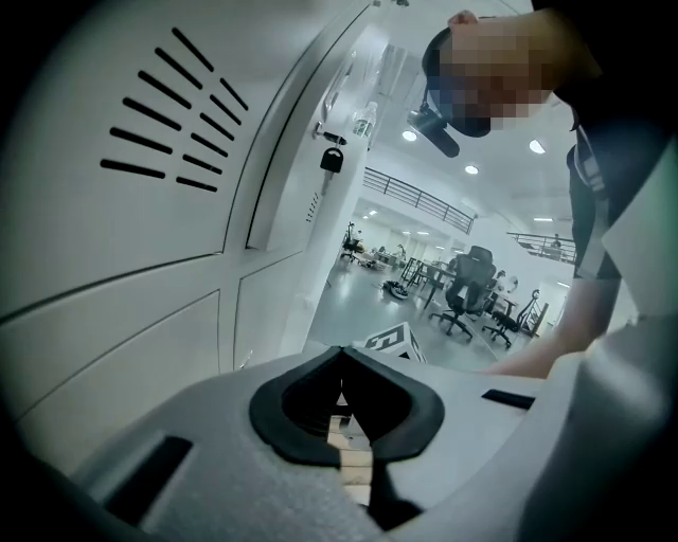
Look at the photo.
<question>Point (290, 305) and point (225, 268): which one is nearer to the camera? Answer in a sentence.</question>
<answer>Pretty sure it's point (225, 268).</answer>
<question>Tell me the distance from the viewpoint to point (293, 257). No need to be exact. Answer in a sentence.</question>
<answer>Point (293, 257) sits about 32cm away.</answer>
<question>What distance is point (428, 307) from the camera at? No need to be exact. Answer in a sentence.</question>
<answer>The depth is 267cm.</answer>
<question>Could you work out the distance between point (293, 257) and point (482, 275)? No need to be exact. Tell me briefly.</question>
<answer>Roughly 219cm.</answer>
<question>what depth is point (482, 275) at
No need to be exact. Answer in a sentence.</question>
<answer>It's 153cm away.</answer>
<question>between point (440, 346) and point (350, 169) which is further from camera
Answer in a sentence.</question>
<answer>My answer is point (440, 346).</answer>
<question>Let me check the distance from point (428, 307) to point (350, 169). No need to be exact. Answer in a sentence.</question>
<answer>They're about 296cm apart.</answer>
